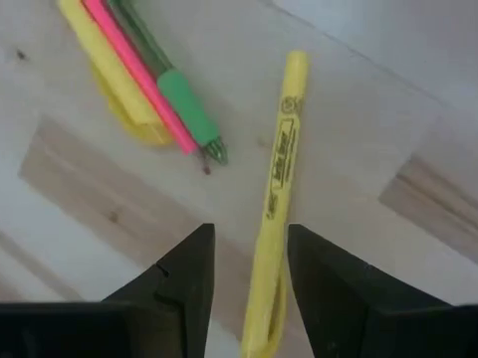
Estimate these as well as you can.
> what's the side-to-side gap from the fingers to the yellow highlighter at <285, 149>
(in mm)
right by 16
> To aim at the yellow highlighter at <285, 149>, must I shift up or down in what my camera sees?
up
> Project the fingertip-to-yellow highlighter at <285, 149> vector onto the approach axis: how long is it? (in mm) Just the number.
31
